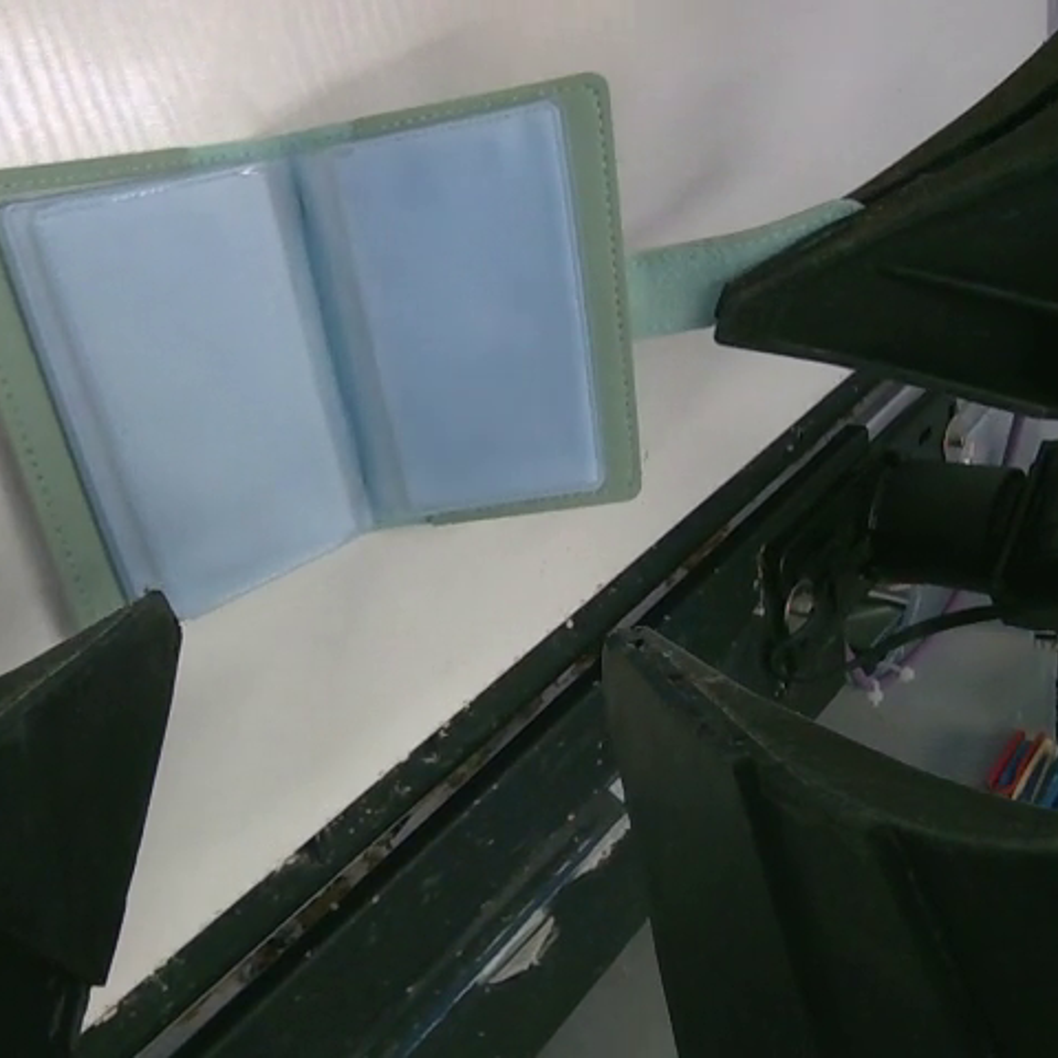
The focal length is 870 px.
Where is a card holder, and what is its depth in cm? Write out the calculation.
Location: (272, 351)
Edge pixels: (0, 408), (625, 308)
Size in the image = sqrt((625 - 0)^2 + (408 - 308)^2) = 633 px
Physical size ≈ 14.2 cm
Distance from the camera = focal length * physical size / size in the image = 870 * 14.2 / 633 = 19.5 cm
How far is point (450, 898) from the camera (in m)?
0.30
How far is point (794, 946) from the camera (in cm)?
7.7
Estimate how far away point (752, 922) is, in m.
0.09
